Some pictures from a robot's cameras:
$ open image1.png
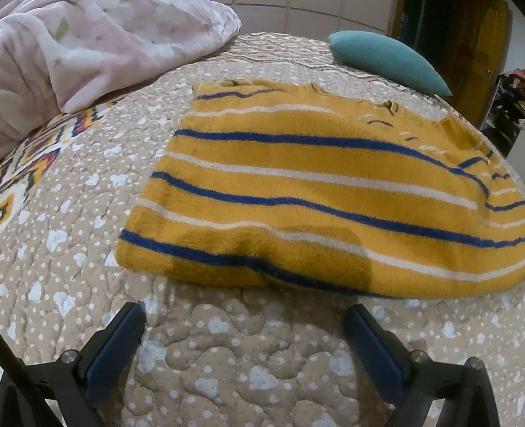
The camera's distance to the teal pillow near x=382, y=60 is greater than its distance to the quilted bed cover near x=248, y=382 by 449 millimeters.
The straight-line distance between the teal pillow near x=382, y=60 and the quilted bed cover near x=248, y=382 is 779 millimeters.
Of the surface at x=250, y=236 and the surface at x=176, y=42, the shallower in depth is the surface at x=250, y=236.
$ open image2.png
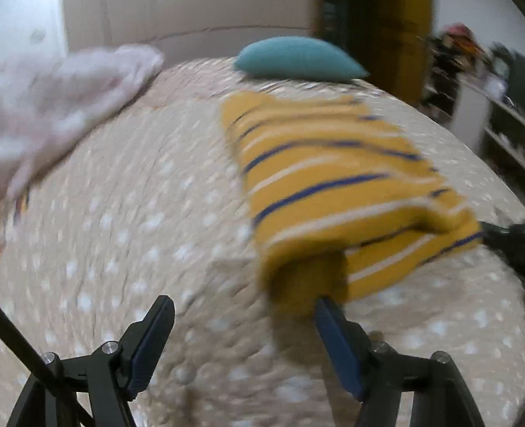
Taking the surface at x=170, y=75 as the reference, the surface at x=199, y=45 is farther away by 670 millimeters.
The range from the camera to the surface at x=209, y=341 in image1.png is 87 millimeters.
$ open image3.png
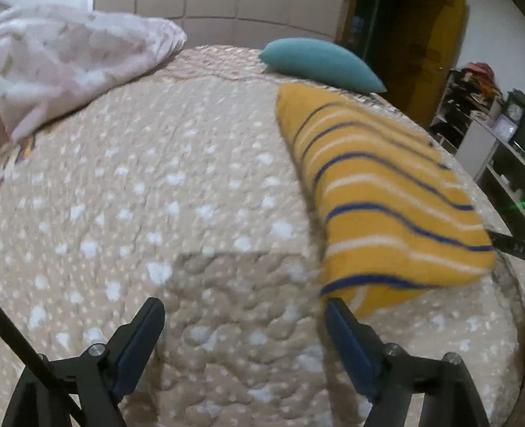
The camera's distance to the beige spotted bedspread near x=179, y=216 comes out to 164 millimeters.
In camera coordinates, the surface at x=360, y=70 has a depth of 611 millimeters.
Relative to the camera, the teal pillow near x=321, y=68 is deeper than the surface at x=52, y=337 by 536 millimeters.
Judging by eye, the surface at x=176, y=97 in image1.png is 260 millimeters from the camera.
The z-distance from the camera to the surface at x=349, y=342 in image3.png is 80 millimeters.
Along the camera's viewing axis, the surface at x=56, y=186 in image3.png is 163 millimeters out.
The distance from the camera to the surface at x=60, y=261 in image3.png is 116 millimeters.
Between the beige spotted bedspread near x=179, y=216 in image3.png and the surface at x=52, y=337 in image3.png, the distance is 121 millimeters.
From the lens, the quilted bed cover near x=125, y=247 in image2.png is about 174 millimeters away.
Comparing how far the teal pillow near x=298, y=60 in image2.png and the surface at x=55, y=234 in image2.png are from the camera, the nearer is the surface at x=55, y=234 in image2.png.
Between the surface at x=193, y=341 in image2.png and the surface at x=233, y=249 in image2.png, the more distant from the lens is the surface at x=233, y=249 in image2.png.
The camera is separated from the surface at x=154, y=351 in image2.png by 74 millimeters.
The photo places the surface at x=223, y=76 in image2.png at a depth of 721 millimeters.
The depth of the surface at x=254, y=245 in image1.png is 99 millimeters.
